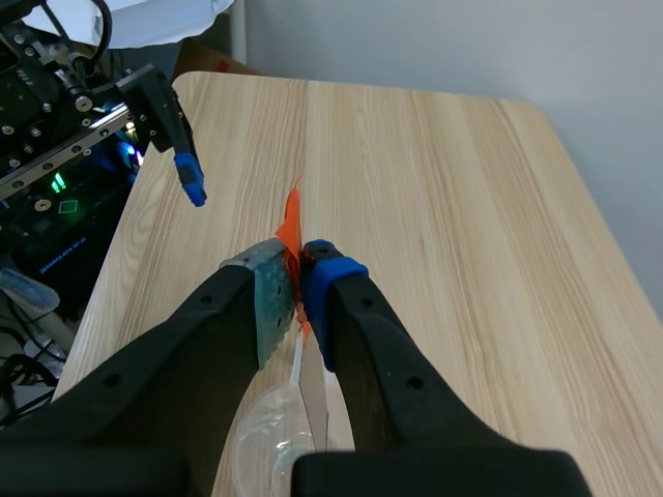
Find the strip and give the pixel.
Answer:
(312,398)

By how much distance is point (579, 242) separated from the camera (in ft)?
1.639

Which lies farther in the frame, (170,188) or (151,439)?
(170,188)

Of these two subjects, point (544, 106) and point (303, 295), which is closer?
point (303, 295)

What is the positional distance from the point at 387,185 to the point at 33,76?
1.250 ft

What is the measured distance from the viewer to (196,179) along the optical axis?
24.1 cm

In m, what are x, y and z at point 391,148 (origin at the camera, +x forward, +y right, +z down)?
(0.570, 0.075, -0.137)

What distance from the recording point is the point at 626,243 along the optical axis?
728mm

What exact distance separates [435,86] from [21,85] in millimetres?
676

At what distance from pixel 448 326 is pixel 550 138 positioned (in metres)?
0.395

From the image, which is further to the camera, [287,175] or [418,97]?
[418,97]

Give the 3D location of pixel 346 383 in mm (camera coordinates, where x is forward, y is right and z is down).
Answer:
(92, 2, 31)

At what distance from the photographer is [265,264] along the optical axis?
0.360 feet

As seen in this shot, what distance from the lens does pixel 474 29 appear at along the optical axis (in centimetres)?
65.9

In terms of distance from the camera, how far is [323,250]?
0.119m

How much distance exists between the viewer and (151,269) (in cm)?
41.7

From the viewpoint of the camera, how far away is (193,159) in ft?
0.806

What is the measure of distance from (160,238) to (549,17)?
62.2 cm
